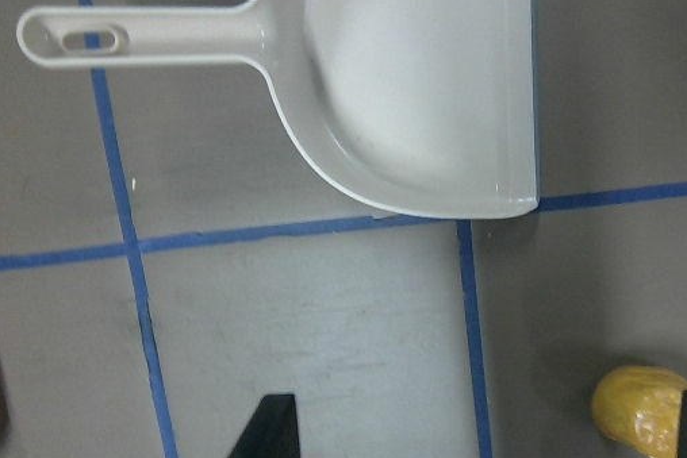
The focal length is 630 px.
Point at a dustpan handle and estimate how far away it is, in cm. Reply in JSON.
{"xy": [58, 37], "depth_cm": 35.5}
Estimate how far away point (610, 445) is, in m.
0.459
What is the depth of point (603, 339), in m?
0.452
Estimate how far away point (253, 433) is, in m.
0.123
